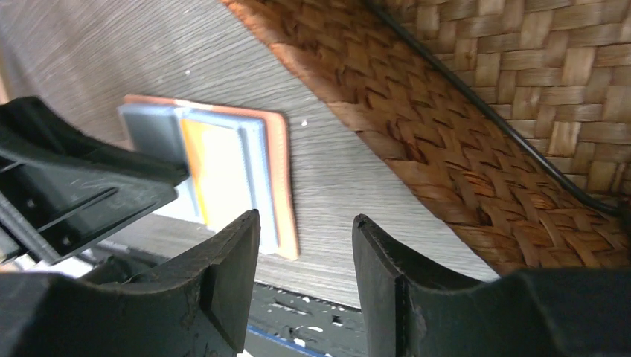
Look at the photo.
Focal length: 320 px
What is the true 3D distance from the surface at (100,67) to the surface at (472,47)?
0.288 m
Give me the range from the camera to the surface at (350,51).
0.100 m
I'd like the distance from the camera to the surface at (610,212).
0.112 m
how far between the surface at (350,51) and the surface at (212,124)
0.122 m
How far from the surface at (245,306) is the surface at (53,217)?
0.157 m
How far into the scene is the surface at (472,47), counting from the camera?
0.117 m
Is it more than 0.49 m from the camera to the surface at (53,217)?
No
